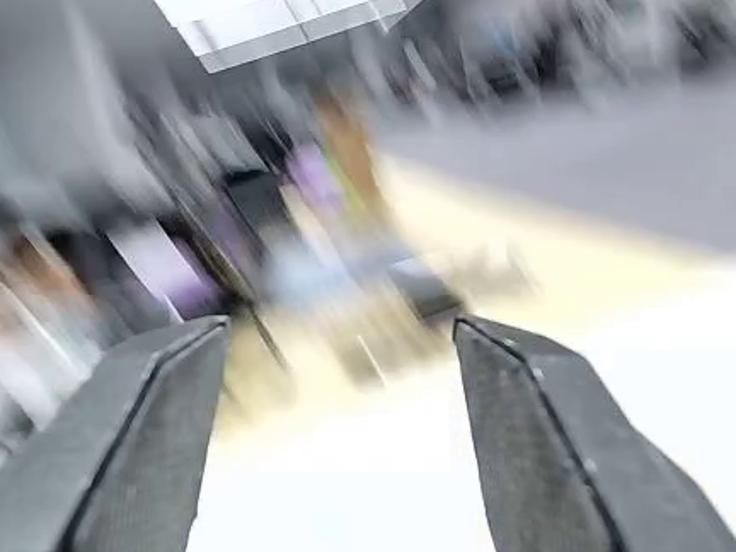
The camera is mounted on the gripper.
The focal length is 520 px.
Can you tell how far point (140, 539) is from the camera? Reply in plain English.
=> Along the camera's viewing axis, point (140, 539) is 2.5 inches out.
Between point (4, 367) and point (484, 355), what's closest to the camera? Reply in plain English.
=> Comparing point (4, 367) and point (484, 355), the smaller distance from the camera belongs to point (484, 355).
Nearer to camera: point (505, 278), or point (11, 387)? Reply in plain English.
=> In this photo, of point (505, 278) and point (11, 387), the one closer to the camera is point (11, 387).
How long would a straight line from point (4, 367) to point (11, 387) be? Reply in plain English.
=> Straight-line distance, point (4, 367) to point (11, 387): 1.4 inches.
